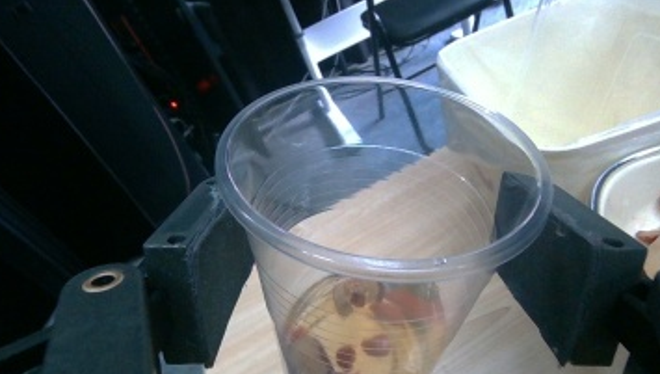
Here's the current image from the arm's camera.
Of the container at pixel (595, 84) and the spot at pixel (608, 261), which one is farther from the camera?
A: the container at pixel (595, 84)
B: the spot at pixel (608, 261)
A
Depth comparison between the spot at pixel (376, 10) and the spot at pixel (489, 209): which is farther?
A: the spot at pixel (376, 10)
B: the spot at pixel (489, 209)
A
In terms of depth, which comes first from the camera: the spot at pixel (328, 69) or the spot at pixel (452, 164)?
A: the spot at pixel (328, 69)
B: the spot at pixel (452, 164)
B
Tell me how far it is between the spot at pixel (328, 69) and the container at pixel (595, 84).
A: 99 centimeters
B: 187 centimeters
B
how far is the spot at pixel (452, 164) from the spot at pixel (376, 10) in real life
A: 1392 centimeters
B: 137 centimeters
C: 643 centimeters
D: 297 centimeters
B
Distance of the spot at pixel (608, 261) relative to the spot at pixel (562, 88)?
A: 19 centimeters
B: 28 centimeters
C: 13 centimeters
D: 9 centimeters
B
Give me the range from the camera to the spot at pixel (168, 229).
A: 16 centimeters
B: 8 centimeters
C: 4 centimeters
B
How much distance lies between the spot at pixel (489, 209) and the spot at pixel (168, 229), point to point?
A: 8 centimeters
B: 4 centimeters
A
